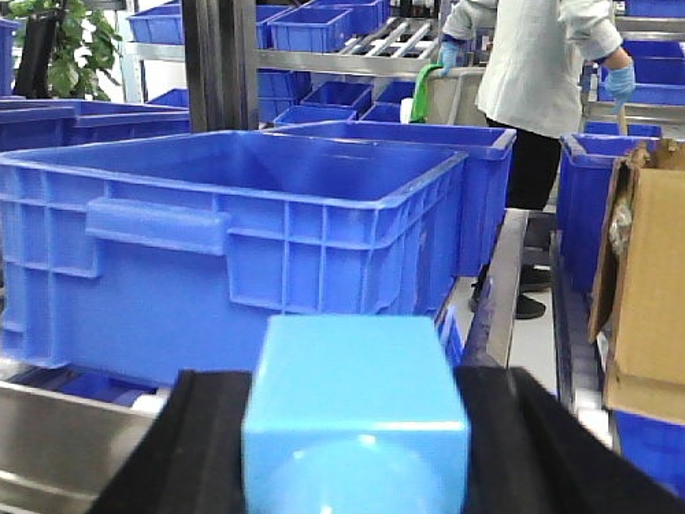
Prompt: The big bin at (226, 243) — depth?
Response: 0.461 metres.

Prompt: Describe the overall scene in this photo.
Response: This looks like a storage or sorting area with many blue plastic containers on racks and surfaces. A light blue object is close to the camera at the bottom, between dark gripper parts. Someone in a light top and dark trousers stands in the background, and there is a brown box on the right.

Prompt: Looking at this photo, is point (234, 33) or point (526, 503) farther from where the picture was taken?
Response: Point (234, 33).

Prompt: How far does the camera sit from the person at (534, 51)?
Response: 1.932 metres.

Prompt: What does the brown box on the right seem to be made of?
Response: It seems to be made of cardboard.

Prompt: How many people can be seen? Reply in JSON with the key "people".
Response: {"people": 1}

